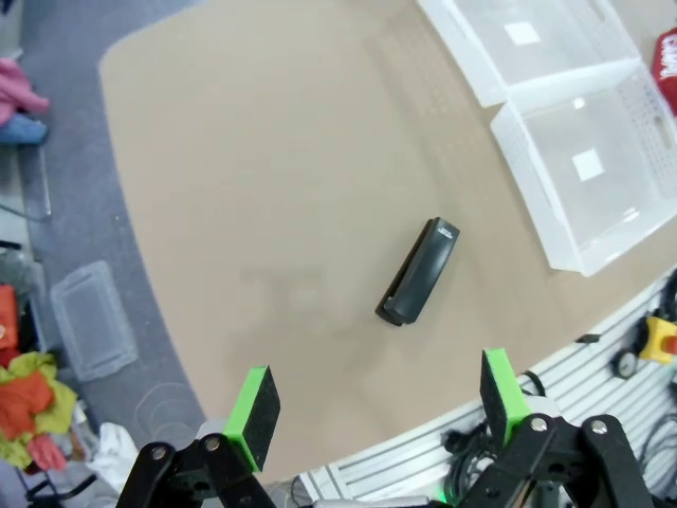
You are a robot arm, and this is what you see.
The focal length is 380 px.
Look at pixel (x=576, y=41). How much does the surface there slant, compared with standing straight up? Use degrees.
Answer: 88
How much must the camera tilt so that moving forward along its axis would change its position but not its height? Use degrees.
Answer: 85
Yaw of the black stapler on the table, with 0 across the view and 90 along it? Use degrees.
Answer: 59
